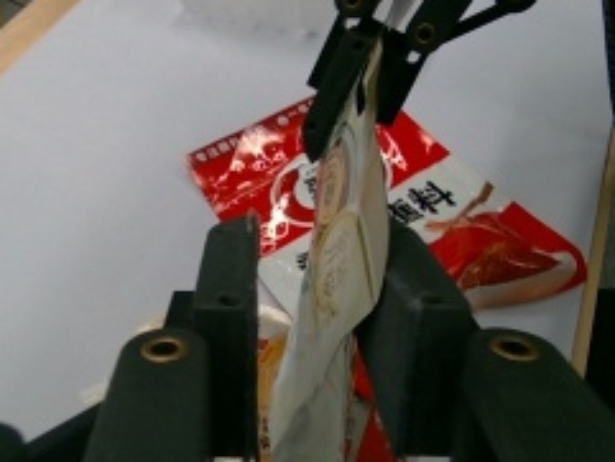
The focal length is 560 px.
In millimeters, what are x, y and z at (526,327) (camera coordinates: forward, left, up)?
(312, -117, -52)

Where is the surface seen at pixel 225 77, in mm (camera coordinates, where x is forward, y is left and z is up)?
(456, 69, 127)

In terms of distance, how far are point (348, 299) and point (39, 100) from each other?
0.454m

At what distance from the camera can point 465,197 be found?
0.361 meters

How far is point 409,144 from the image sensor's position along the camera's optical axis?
39.5 cm

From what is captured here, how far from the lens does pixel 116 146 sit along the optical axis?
416 millimetres

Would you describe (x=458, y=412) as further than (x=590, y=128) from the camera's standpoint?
No

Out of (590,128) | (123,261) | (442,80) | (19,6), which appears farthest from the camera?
(19,6)

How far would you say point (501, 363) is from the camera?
2.78 inches

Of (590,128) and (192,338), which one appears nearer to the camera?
(192,338)

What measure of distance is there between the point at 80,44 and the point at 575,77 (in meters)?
0.421

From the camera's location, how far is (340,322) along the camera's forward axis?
0.093 metres

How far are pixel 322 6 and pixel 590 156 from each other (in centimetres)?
23.0

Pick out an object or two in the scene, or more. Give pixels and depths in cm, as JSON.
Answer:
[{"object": "packet", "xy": [340, 256], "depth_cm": 9.2}]

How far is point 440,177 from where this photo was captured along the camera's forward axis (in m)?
0.375

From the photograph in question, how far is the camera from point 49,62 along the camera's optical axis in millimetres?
488

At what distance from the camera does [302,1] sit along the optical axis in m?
0.456
